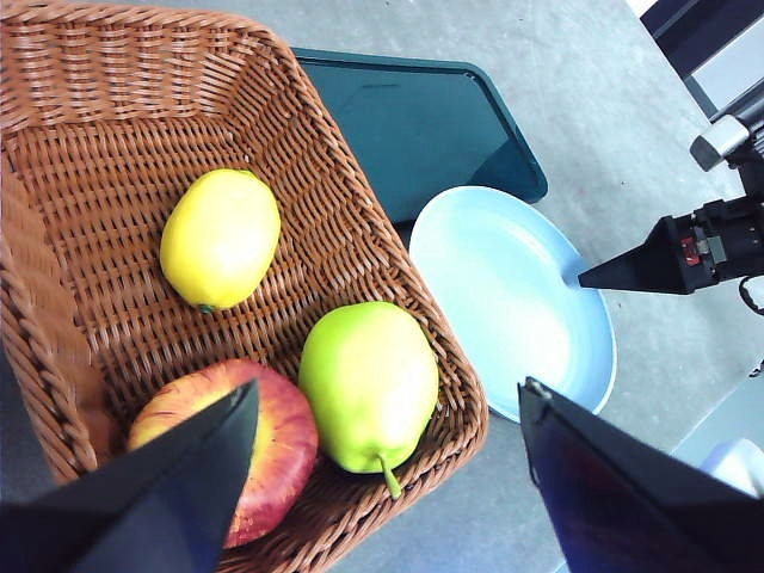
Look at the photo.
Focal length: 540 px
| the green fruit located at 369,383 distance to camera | 24.4 centimetres |
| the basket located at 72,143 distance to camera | 30.1 centimetres |
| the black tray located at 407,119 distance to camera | 46.9 centimetres |
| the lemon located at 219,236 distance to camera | 26.0 centimetres |
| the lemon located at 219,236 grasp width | 5.4 centimetres |
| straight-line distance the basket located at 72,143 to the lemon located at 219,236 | 11.6 centimetres |
